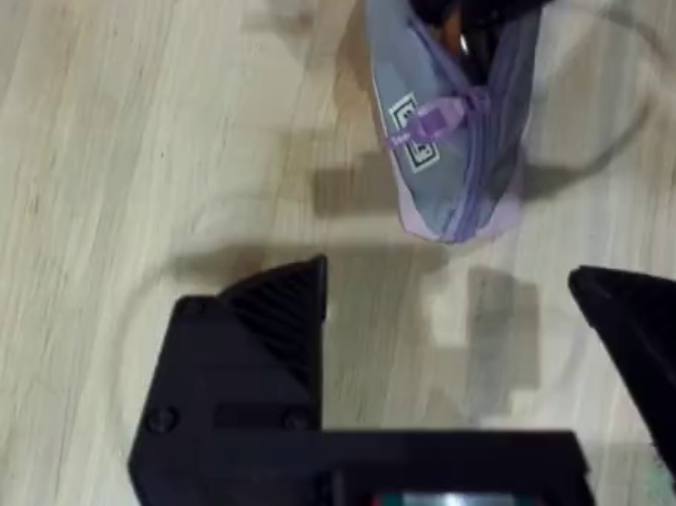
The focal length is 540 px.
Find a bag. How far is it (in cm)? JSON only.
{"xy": [453, 120], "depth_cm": 28.5}
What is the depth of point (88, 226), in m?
0.342
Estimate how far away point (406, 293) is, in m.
0.342
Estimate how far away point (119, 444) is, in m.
0.329
